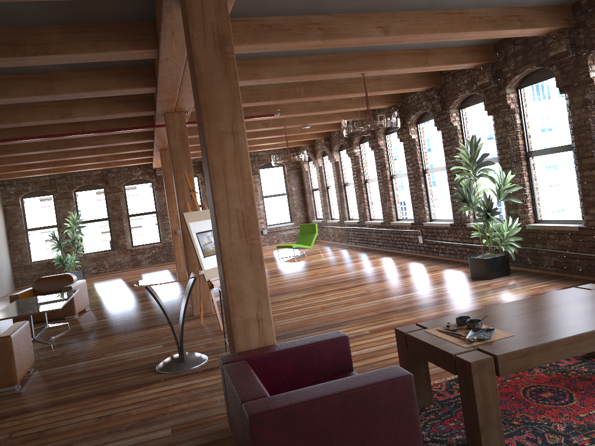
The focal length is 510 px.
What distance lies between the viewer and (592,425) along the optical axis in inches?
117

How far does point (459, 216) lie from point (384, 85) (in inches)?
105

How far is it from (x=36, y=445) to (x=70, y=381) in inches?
61.4

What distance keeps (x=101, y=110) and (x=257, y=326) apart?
515cm

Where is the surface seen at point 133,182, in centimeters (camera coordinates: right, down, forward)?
(-525, -53, 1651)

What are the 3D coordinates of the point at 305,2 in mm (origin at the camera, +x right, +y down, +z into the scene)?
(80, -1875, 4907)

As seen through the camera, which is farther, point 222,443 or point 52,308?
point 52,308

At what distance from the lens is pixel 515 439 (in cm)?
294

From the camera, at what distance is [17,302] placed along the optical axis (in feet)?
25.8

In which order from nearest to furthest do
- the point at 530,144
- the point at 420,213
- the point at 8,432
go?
the point at 8,432 → the point at 530,144 → the point at 420,213

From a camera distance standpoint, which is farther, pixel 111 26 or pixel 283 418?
pixel 111 26

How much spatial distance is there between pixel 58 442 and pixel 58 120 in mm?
4869

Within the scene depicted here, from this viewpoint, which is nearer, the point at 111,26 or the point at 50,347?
the point at 111,26

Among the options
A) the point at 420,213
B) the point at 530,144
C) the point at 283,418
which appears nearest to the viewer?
the point at 283,418

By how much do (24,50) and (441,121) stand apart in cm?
679

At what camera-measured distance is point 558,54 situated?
20.7 ft

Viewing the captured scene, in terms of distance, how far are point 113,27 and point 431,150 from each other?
22.5 feet

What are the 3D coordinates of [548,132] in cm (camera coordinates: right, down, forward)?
(347, -92, 713)

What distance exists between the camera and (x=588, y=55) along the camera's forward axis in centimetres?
605

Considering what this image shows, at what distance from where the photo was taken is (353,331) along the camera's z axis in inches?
225

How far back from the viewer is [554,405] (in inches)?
129

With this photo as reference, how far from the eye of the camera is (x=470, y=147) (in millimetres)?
7336

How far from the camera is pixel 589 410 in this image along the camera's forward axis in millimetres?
3151
